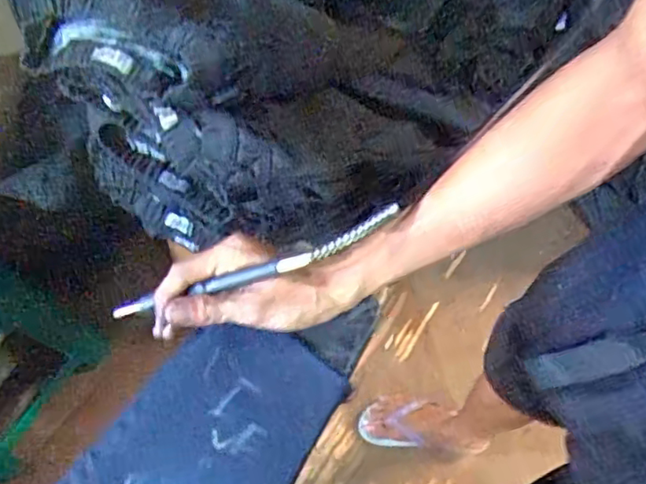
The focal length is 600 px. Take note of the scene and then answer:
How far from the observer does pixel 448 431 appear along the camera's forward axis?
1.27m

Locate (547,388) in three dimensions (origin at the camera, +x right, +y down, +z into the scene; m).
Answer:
(0.211, 0.139, 0.585)

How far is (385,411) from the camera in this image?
1293mm

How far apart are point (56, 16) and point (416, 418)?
996 mm

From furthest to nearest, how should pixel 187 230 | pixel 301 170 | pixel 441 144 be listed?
pixel 187 230, pixel 441 144, pixel 301 170

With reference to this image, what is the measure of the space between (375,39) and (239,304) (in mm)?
404

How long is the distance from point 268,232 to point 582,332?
43.3 centimetres

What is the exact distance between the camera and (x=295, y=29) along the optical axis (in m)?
0.65

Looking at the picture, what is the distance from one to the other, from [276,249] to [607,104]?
21.28 inches

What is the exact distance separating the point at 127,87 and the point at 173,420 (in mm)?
438

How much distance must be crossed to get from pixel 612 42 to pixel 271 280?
269 millimetres

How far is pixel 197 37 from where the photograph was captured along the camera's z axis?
0.65m

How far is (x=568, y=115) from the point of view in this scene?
1.360ft

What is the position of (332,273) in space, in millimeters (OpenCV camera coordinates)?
(7, 24, 455)

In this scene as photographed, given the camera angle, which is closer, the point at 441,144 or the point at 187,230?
the point at 441,144

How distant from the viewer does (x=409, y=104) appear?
0.77 metres

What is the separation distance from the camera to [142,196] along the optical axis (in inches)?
36.74

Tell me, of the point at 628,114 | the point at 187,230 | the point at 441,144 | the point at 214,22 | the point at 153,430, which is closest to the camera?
the point at 628,114

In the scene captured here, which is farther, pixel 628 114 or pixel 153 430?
pixel 153 430

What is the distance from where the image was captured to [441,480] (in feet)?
4.14

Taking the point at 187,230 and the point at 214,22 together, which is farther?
the point at 187,230

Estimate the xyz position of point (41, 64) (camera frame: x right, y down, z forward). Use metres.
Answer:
(-0.347, -0.220, 0.720)

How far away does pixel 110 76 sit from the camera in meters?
0.70
